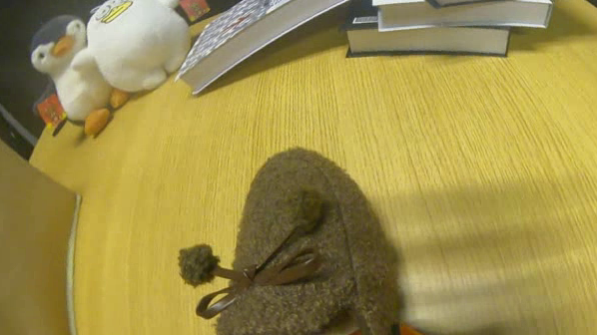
**Question:** Depth estimate for the open book located at <272, 17>, please. A rough figure will do.
**Answer:** 12 inches

**Question:** Depth estimate for the white plush duck located at <138, 39>, please. A rough figure will do.
**Answer:** 15 inches

**Question:** Depth estimate for the spot at <489, 267>, please. A rough figure will do.
**Answer:** 7 inches

**Question:** Depth estimate for the spot at <193, 116>, please. A rough figure will do.
**Answer:** 14 inches

**Question:** Depth estimate for the spot at <149, 138>, please. A rough figure will do.
**Answer:** 15 inches

**Question:** Depth estimate for the yellow wooden table located at <537, 162>, please. A rough figure will do.
**Answer:** 7 inches

